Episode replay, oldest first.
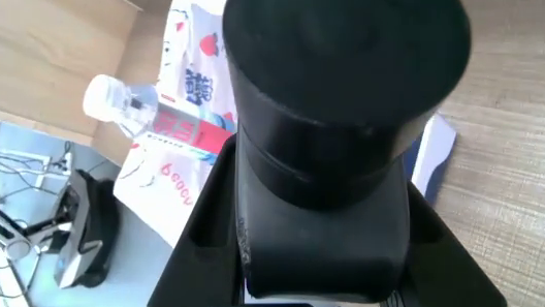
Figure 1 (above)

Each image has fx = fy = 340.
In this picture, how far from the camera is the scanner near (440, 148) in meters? 0.269 m
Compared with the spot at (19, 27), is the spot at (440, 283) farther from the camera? No
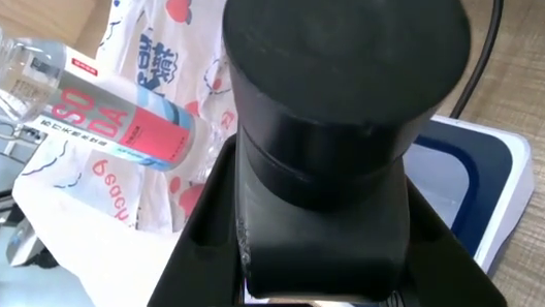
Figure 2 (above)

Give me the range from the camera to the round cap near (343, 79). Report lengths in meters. 0.048 m
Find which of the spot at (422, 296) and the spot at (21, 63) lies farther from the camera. The spot at (21, 63)
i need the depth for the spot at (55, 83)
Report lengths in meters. 0.191 m
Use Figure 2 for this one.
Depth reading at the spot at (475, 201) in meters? 0.142 m
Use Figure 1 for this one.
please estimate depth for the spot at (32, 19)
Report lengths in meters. 0.628 m
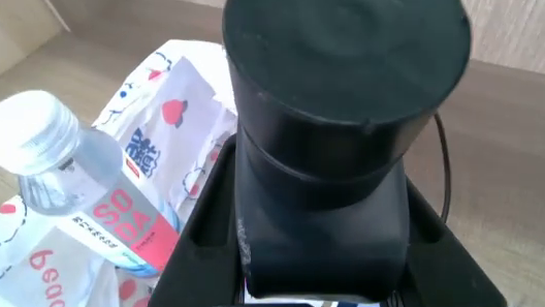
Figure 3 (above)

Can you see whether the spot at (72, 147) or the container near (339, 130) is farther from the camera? The spot at (72, 147)
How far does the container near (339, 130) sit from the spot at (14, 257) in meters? 0.300 m
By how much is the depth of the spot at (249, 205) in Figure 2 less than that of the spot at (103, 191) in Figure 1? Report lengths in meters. 1.899 m
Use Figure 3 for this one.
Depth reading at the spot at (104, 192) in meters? 0.180 m
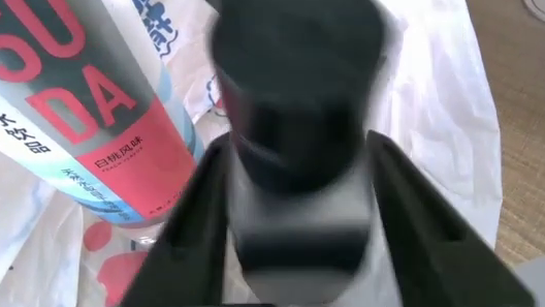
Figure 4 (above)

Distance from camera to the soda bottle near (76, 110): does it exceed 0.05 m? Yes
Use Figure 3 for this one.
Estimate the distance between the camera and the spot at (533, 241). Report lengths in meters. 0.281 m
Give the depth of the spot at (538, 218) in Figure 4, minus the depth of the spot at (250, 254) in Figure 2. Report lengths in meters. 0.101 m
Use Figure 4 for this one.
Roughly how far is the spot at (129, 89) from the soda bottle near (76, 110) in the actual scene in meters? 0.015 m
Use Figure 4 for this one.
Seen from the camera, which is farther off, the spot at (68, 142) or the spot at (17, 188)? The spot at (17, 188)
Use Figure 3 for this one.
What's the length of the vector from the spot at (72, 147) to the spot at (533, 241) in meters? 0.346 m
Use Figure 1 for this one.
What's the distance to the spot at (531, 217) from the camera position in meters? 0.240 m
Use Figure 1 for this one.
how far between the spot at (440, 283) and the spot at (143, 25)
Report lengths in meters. 0.788 m
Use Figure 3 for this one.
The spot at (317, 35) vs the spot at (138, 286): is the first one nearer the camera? Yes
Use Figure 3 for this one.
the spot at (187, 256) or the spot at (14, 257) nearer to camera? The spot at (187, 256)
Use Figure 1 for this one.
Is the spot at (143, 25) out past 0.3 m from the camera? Yes
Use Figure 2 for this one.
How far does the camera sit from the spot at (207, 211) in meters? 0.093 m
